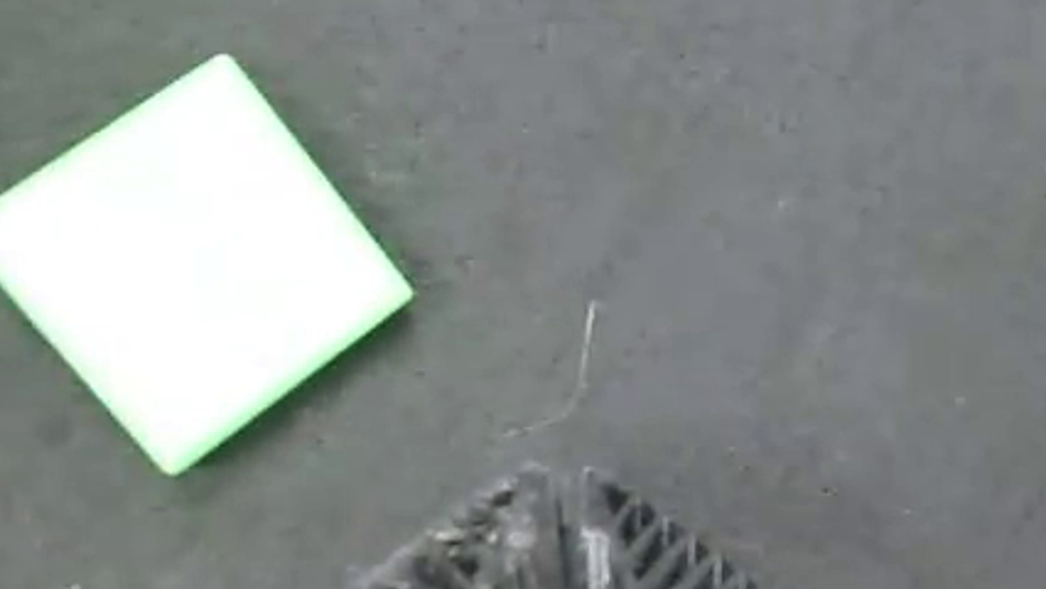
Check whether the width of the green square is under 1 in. No
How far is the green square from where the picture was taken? Estimated at 5.3 in.
